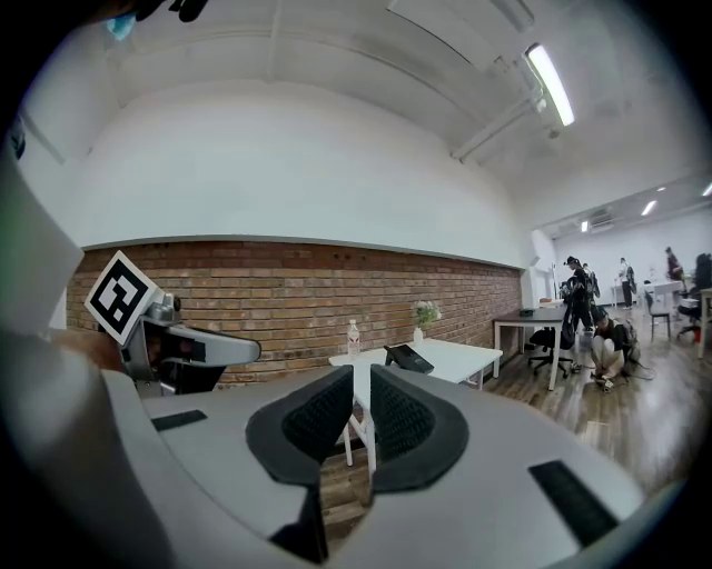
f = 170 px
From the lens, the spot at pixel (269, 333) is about 0.9m away.
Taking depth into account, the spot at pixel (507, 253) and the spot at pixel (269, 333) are 2.8m apart.
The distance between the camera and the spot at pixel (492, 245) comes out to 1.7m.
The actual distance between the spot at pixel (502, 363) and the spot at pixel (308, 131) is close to 3.4m.
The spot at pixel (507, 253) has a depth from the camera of 1.8m.
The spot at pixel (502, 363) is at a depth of 1.8m.
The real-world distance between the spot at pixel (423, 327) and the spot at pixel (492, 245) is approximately 1.4m.
